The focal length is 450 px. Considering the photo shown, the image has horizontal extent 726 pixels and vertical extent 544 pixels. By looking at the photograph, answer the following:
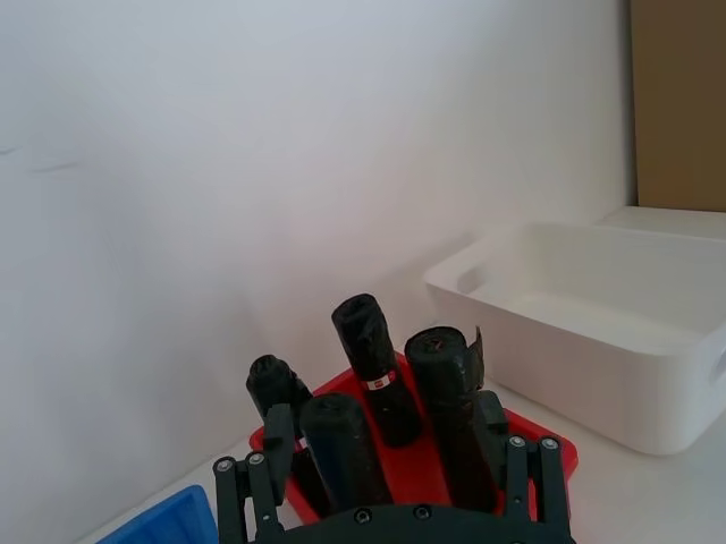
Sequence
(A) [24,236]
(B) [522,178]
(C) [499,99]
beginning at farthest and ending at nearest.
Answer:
1. (B) [522,178]
2. (C) [499,99]
3. (A) [24,236]

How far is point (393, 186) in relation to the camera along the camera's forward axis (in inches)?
22.81

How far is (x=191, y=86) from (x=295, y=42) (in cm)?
12.5

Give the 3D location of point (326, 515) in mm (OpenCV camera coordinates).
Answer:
(-34, 219, 391)

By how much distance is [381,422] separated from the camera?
42.9 centimetres

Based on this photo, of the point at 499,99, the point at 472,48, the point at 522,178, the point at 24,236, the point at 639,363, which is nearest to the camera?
the point at 639,363

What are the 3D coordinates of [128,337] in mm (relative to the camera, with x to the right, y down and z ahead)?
(-237, 71, 446)

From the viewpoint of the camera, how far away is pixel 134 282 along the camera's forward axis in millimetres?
441

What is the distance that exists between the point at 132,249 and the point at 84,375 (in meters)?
0.130

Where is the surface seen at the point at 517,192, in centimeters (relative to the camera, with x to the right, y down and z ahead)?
(23.9, -11.6, 69.9)

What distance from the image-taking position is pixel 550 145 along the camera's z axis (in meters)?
0.718

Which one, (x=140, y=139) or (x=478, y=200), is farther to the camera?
(x=478, y=200)

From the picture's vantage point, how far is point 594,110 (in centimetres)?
75.9

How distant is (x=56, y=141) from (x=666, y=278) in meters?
0.611

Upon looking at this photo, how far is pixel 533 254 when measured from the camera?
0.603m

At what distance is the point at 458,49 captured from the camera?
596 millimetres

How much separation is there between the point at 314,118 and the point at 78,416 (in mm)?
394

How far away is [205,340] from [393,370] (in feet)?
0.696

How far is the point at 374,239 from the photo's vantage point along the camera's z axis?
22.77 inches

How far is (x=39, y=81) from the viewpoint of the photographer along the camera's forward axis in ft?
1.242

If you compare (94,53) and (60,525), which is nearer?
(94,53)

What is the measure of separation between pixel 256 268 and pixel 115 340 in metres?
0.158

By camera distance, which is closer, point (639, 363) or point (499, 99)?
point (639, 363)
